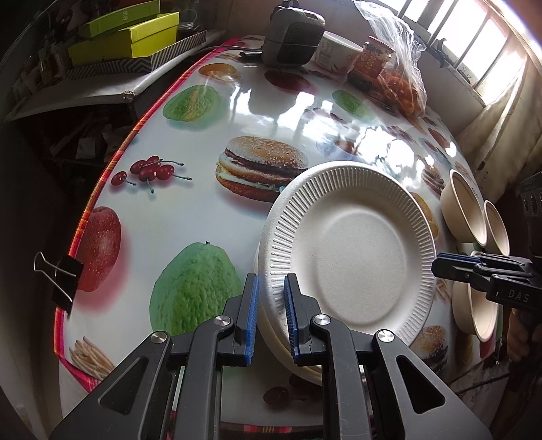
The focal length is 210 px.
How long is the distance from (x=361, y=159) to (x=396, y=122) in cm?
21.5

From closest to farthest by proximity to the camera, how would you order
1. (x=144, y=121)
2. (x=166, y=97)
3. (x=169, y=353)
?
(x=169, y=353), (x=144, y=121), (x=166, y=97)

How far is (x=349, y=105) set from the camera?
30.4cm

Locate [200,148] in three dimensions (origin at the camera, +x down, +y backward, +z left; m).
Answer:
(-0.082, -0.197, 0.071)

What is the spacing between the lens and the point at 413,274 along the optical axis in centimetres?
15.6

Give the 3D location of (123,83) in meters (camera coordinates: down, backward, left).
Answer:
(-0.257, -0.235, 0.261)

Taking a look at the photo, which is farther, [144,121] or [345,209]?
[144,121]

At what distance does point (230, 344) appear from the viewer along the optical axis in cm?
7.1

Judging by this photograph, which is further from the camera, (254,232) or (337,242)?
(254,232)

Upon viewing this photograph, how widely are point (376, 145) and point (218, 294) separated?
28.9 centimetres

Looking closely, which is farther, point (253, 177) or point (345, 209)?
point (253, 177)

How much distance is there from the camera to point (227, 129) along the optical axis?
215mm

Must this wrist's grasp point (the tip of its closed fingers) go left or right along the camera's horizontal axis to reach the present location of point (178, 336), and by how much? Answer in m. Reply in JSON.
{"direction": "left", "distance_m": 0.037}

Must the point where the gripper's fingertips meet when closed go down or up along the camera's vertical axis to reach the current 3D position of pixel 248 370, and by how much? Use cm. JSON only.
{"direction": "down", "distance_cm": 7.1}

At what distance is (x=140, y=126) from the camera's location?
0.641 feet

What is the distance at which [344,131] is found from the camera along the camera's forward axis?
0.261 meters

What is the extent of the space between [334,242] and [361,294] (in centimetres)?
4.7

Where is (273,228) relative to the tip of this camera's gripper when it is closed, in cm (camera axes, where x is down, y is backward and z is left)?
(-3.4, -0.2, -0.2)

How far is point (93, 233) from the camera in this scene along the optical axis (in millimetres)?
140

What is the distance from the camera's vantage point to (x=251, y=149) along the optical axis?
21.0 centimetres

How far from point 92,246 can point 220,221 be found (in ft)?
0.406

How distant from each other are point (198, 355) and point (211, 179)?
15.7 centimetres

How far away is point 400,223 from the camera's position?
169 mm

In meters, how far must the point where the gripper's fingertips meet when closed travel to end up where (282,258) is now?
0.018

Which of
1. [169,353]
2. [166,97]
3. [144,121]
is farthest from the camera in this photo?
[166,97]

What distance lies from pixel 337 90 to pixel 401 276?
0.352 metres

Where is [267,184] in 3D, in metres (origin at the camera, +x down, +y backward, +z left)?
(-0.041, -0.195, 0.002)
